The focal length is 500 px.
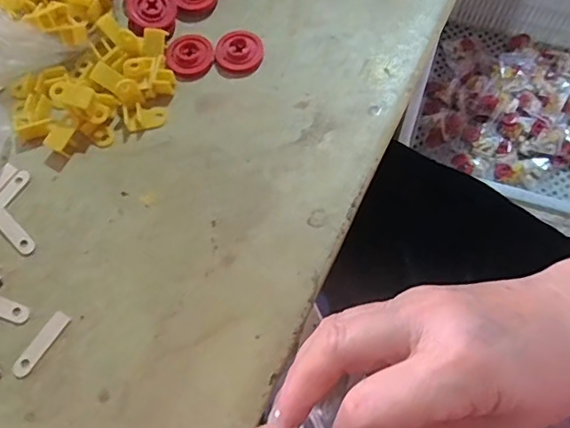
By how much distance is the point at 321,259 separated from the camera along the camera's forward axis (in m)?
0.290

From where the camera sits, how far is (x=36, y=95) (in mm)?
330

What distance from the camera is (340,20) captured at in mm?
353

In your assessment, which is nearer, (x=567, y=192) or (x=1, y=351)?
(x=1, y=351)

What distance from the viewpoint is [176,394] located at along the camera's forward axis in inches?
10.50

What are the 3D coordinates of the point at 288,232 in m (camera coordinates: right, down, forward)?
(0.002, 0.011, 0.297)

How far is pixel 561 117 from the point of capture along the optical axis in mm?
1100

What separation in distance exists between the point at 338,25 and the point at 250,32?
62mm

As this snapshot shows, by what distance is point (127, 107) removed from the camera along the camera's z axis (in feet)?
1.059

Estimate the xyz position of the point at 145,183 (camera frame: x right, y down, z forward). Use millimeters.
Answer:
(-87, -19, 314)

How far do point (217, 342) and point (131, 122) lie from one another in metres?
0.150

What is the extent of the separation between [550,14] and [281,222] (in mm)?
1154

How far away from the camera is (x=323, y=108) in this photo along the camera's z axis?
326mm

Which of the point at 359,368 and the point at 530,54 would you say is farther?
the point at 530,54

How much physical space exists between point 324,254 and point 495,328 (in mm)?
117

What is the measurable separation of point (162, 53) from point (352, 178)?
155mm

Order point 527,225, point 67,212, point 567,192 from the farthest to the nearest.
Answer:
point 567,192, point 527,225, point 67,212

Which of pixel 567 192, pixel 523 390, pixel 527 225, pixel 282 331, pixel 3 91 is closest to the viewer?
pixel 523 390

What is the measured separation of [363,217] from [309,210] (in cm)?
18.7

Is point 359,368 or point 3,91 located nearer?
point 359,368

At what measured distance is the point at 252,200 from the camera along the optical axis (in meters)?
0.306

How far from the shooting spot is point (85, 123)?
1.052 feet

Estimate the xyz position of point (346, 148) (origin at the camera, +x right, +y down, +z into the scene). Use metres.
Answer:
(0.039, -0.041, 0.315)
